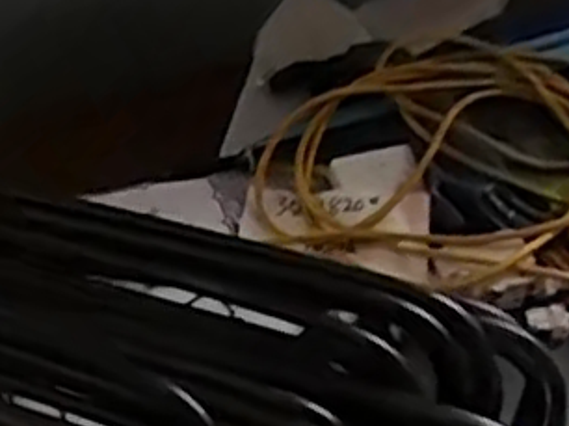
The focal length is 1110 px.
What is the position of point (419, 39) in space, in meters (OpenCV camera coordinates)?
(0.144, -0.187, 1.236)

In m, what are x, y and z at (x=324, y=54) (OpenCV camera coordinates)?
(0.044, -0.178, 1.275)

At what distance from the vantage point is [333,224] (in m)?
1.114

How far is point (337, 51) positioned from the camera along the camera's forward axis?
1272 millimetres

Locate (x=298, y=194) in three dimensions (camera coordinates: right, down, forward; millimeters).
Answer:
(13, -19, 1134)

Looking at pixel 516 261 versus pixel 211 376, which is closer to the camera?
pixel 211 376

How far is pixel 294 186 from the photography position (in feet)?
3.754

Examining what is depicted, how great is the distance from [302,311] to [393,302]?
1.86 inches

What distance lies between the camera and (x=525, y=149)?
47.45 inches

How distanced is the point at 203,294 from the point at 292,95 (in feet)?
2.364

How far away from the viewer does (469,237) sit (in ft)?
3.565

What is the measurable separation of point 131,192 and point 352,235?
230 mm

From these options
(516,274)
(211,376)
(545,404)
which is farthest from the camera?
(516,274)

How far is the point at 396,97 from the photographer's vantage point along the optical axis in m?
1.180

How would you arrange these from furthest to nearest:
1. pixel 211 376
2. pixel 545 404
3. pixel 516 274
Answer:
1. pixel 516 274
2. pixel 545 404
3. pixel 211 376

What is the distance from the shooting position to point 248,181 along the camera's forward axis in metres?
1.125

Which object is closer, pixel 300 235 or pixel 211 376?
pixel 211 376

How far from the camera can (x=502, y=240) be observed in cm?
107.3

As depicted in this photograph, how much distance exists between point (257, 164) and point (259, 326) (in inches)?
22.60

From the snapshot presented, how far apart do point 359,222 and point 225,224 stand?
0.132 m

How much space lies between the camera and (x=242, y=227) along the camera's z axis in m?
1.094

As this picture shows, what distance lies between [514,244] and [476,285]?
0.061 meters
